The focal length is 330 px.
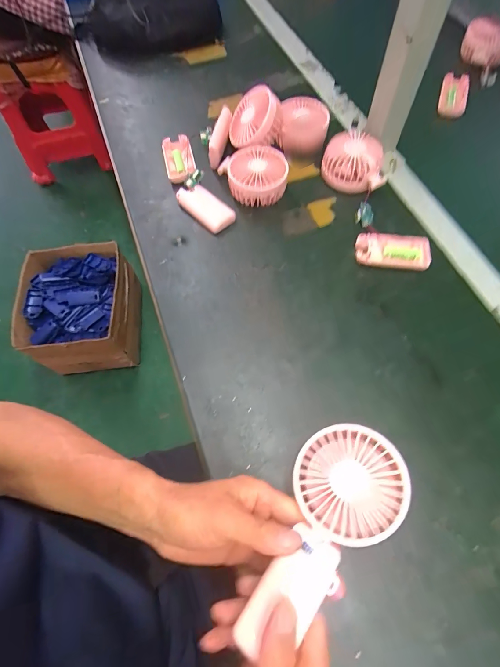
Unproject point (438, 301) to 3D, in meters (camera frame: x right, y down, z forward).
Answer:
(0.236, -0.040, 0.419)

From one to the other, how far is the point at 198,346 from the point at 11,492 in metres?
0.239

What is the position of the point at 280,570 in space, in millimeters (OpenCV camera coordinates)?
(23, 182, 257)

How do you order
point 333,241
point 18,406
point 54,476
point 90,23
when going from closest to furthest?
point 54,476
point 18,406
point 333,241
point 90,23

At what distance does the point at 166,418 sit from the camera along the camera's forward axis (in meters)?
1.151

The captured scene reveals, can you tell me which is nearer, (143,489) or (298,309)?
(143,489)

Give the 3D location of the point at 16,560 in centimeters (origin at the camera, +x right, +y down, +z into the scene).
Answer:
(-18.1, 17.6, 25.9)

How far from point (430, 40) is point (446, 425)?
0.469m

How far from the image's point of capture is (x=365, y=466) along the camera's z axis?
0.267m

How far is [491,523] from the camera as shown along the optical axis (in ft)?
1.076

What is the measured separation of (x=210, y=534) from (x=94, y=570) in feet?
0.451

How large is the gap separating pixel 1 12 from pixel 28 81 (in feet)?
0.650

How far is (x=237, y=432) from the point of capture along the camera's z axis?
36.3 cm

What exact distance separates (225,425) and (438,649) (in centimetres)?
26.5

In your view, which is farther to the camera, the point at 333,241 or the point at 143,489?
the point at 333,241

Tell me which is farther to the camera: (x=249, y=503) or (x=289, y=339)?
(x=289, y=339)

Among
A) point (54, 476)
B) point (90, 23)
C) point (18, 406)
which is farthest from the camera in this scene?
point (90, 23)

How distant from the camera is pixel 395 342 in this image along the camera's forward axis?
1.314 ft

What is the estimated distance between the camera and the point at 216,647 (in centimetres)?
25.9

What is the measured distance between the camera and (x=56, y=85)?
1.214m

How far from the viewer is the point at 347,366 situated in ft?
1.286

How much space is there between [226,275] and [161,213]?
0.514 feet

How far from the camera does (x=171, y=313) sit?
444 mm
